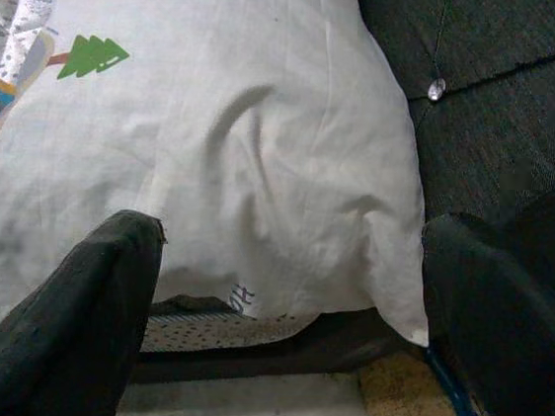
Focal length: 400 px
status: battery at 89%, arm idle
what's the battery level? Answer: The battery is at 89%.
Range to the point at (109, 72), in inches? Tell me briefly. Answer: The distance from the camera to the point at (109, 72) is 10.3 inches.
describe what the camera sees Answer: A white pillow with a printed green tree lies against dark tufted upholstery, with two dark gripper fingers in the foreground.
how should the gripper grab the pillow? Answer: pinch a loose corner gently
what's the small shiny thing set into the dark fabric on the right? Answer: It looks like a jewel-like tufting button.
